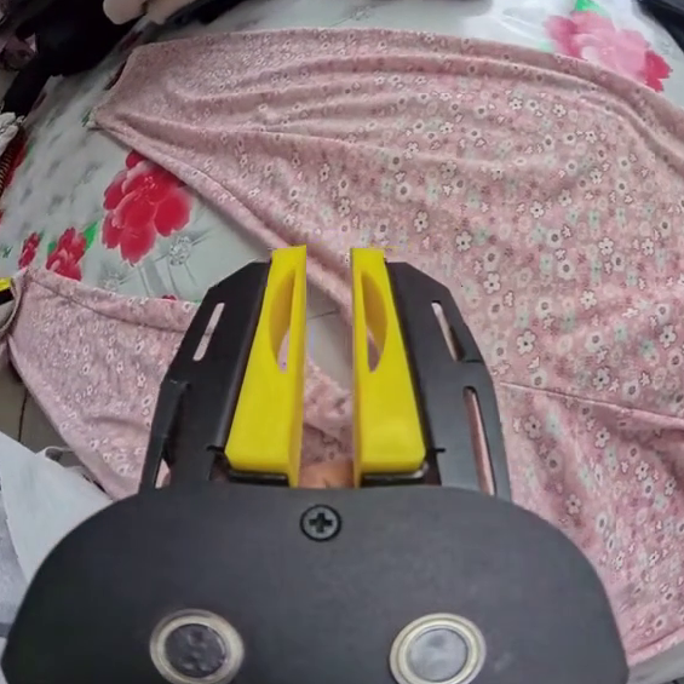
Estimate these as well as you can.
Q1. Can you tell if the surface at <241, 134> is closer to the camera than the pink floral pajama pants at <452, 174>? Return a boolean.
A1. false

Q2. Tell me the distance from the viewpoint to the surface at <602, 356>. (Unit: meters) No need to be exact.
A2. The camera is 0.19 m from the surface at <602, 356>.

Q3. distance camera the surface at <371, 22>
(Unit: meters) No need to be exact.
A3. It's 0.27 m away.

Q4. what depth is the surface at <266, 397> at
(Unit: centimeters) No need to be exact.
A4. Roughly 7 cm from the viewpoint.

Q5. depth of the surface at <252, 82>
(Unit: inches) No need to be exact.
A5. Estimated at 12 in.

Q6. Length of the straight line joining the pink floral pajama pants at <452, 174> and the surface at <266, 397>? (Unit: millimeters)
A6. Around 226 mm.

